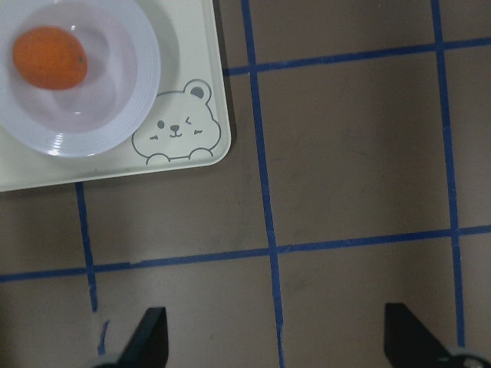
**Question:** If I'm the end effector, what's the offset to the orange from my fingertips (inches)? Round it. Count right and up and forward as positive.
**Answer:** (-9, +7, +10)

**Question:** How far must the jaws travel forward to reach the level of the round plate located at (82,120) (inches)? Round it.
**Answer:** 12

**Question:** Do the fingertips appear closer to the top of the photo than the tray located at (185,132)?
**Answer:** no

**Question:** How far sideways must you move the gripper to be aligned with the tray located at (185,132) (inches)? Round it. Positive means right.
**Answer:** -4

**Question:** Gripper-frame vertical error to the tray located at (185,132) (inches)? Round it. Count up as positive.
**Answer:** +4

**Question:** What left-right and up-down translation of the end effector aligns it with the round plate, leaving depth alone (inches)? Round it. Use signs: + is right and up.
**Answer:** (-9, +4)

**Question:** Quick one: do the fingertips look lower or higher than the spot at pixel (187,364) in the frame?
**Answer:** higher

